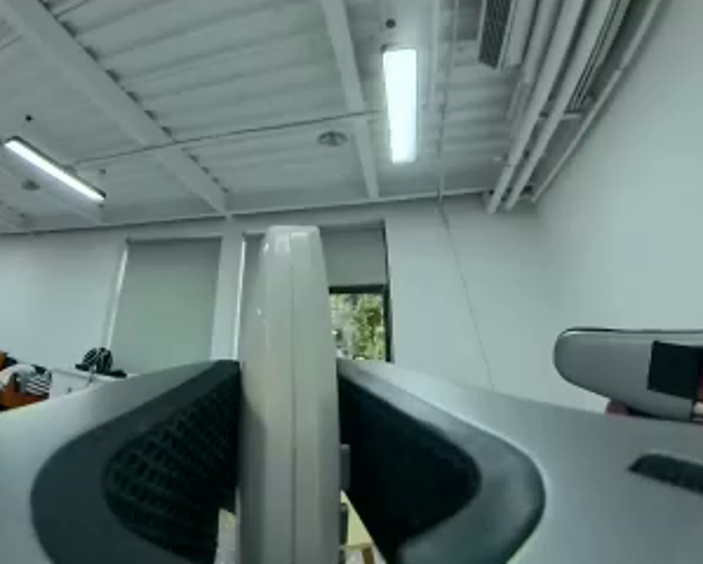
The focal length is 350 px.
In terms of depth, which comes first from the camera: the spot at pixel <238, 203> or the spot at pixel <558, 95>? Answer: The spot at pixel <558, 95>.
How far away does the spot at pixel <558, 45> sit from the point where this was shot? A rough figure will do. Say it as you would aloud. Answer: One hundred seventy-four centimetres.
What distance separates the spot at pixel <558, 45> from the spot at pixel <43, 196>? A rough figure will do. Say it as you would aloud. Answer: Six hundred twelve centimetres.
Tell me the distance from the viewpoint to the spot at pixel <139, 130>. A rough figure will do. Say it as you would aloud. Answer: Two hundred fifty-one centimetres.
